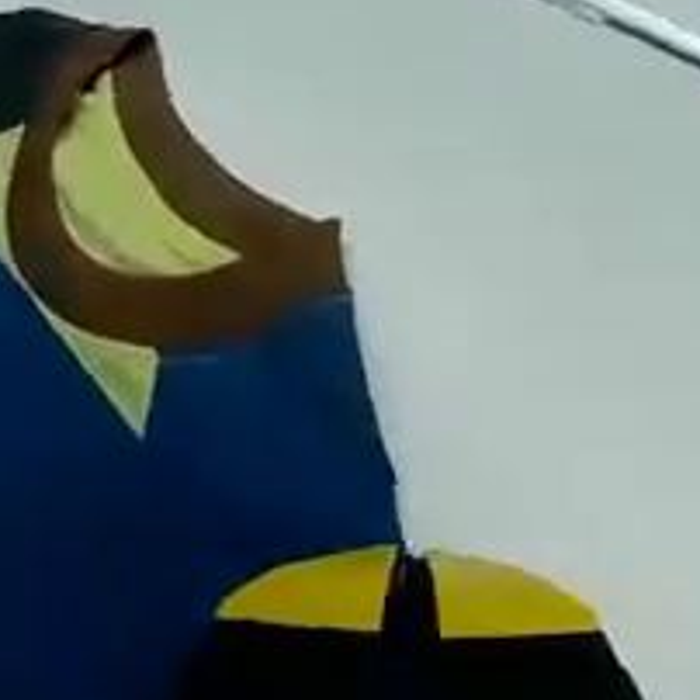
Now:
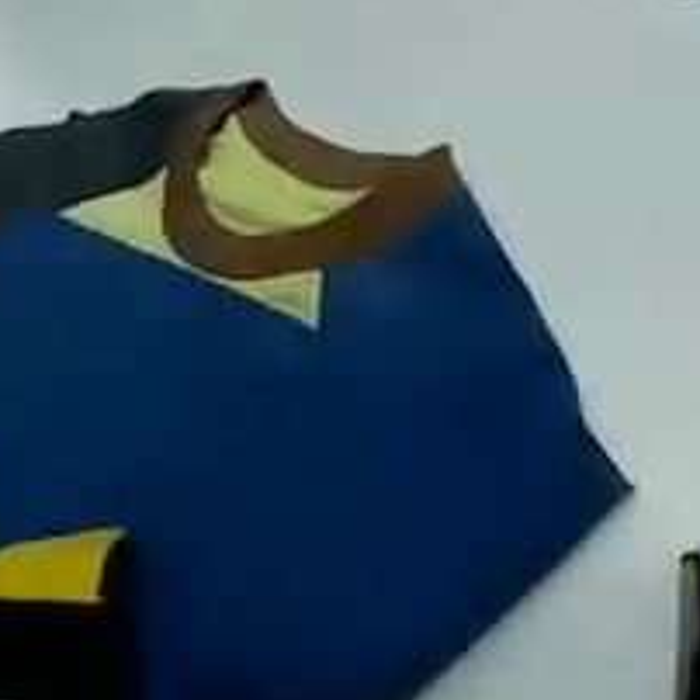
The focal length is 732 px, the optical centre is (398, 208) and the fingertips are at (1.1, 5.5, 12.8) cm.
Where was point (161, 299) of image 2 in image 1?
out of view
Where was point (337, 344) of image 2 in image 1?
[163, 457]
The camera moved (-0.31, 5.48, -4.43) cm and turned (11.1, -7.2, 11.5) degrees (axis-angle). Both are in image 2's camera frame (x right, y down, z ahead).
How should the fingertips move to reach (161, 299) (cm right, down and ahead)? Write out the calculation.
In image 1: out of view, so can't triangulate
Depth ≈ 22.4 cm
Right of the camera ≈ -7.6 cm
Down from the camera ≈ 2.9 cm
Offset = (right, down, depth) - fingertips = (-7.6, 2.9, 22.4) - (1.1, 5.5, 12.8) = (-8.7, -2.6, 9.6) cm
Between the fingers? no
